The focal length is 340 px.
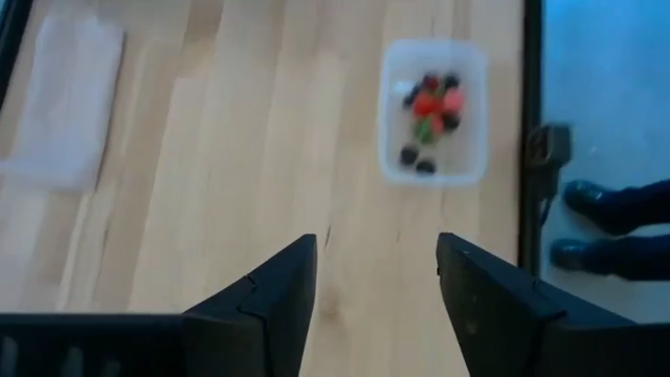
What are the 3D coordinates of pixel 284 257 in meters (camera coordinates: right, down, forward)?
(-0.014, 0.017, 0.086)

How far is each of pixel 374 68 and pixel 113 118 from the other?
360mm

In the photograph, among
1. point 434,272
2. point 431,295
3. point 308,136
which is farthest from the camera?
point 308,136

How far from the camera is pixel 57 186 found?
43.8cm

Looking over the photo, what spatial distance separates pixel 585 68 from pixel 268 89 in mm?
1068

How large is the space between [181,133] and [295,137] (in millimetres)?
153

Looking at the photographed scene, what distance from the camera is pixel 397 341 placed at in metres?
0.40

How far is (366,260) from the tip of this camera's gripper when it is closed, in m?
0.31

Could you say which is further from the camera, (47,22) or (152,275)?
(47,22)

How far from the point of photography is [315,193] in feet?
1.41

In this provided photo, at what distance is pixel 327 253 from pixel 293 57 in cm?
27.1

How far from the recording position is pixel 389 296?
406 millimetres

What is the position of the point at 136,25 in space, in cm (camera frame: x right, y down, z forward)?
(-28.8, -23.7, 47.9)

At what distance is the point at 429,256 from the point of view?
95mm

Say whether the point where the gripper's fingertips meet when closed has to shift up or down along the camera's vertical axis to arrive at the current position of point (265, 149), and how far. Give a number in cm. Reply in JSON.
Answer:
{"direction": "up", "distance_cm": 7.5}

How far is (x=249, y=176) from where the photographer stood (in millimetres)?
437

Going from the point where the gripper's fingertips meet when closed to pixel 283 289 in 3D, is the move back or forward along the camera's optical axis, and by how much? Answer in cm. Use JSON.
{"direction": "back", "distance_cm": 4.1}

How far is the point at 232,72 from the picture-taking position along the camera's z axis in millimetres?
463

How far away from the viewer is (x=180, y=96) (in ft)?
1.50

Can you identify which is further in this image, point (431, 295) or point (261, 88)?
point (261, 88)

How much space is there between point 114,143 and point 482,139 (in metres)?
0.48

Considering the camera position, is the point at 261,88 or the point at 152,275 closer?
the point at 152,275

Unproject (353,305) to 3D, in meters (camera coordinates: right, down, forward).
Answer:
(0.018, 0.136, 0.406)

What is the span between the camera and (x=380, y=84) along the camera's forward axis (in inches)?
17.95

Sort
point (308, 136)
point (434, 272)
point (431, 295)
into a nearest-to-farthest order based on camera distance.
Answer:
point (434, 272), point (431, 295), point (308, 136)

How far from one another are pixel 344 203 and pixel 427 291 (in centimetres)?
14.6

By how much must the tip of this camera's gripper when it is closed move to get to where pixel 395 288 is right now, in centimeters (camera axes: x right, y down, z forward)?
(5.9, 9.7, 29.8)
